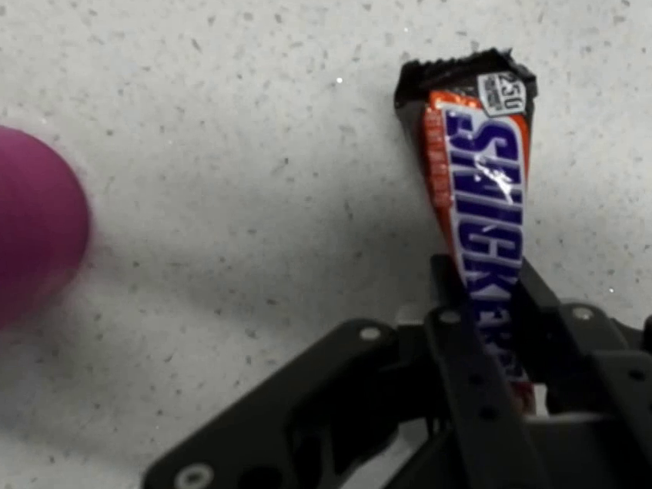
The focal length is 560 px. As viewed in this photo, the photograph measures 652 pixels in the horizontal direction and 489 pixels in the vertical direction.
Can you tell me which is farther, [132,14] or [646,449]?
[132,14]

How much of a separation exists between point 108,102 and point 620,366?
157 mm

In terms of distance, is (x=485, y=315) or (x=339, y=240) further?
(x=339, y=240)

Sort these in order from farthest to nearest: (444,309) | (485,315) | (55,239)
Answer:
1. (55,239)
2. (485,315)
3. (444,309)

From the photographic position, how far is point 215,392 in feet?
0.651

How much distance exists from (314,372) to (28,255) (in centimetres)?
9.1

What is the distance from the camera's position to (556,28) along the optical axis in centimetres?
15.2

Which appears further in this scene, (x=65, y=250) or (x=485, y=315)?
(x=65, y=250)

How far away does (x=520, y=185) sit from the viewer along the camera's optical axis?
0.139 m

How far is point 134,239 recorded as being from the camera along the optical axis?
18.8 cm

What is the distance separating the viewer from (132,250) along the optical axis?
18.9 centimetres

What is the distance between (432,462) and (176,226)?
125 mm

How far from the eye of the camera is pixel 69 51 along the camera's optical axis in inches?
6.88

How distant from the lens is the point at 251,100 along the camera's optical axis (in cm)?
17.1

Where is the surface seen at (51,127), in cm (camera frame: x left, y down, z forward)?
(8.4, -3.6, 18.2)

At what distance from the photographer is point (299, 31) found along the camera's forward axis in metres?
0.163

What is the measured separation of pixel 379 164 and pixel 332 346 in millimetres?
71

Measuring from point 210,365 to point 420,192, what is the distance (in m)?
0.092

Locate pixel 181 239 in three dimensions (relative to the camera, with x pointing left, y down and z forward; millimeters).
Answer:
(46, -2, 185)

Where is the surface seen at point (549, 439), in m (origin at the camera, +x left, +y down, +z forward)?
(-0.035, 0.031, 0.086)

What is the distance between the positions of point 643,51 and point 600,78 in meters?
0.013

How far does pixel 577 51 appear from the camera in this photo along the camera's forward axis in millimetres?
153

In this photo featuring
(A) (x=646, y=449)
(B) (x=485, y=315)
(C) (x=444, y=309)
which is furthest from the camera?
(B) (x=485, y=315)
